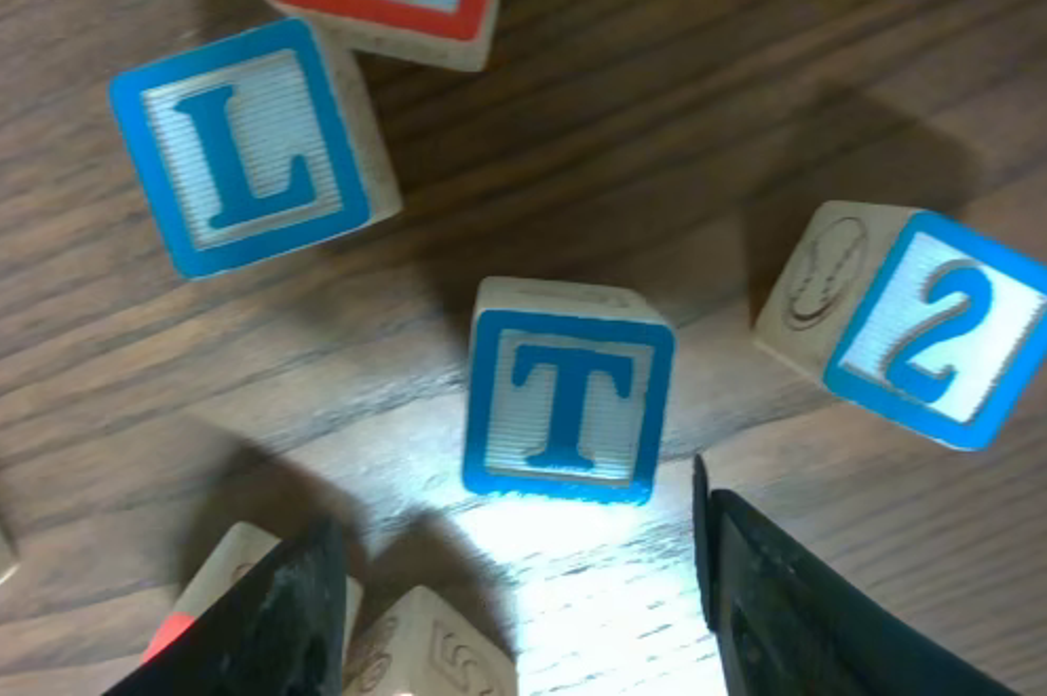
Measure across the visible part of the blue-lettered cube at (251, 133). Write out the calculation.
Actual size ~ 3.0 cm
Endpoints: (220, 41), (290, 249)
Apparent size = sqrt((290 - 220)**2 + (249 - 41)**2) = 219 px
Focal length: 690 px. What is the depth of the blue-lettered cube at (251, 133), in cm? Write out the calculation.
Depth = focal length * actual size / apparent size = 690 * 3.0 / 219 = 9.5 cm
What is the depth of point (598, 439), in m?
0.106
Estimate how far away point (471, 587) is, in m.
0.144
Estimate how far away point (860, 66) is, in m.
0.125
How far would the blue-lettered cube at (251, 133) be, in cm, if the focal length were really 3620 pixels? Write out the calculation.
Depth = focal length * actual size / apparent size = 3620 * 3.0 / 219 = 49.6 cm
